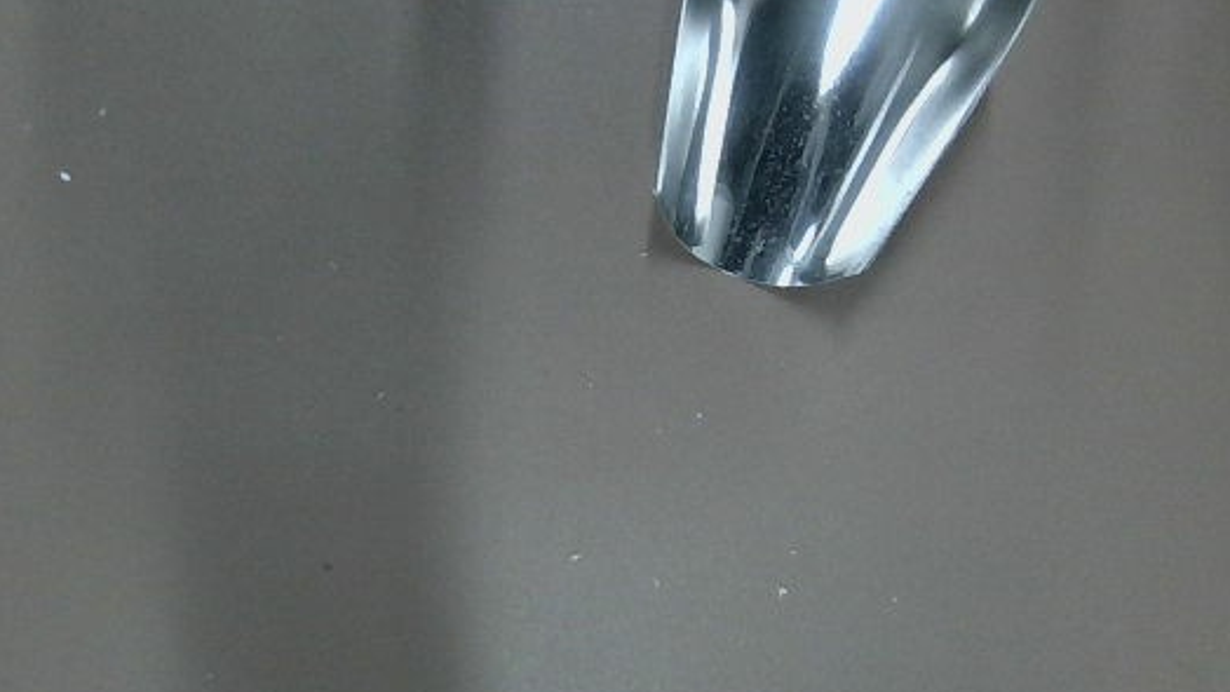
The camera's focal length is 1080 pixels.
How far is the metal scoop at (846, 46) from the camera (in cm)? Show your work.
True size ≈ 9.2 cm
Edge pixels: (684, 16), (993, 74)
Apparent size = √((993 − 684)² + (74 − 16)²) = 314 px
Distance = focal length × true size ÷ apparent size = 1080 × 9.2 ÷ 314 = 31.6 cm
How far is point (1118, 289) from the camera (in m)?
0.34
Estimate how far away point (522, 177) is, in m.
0.34
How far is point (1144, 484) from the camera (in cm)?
34.8
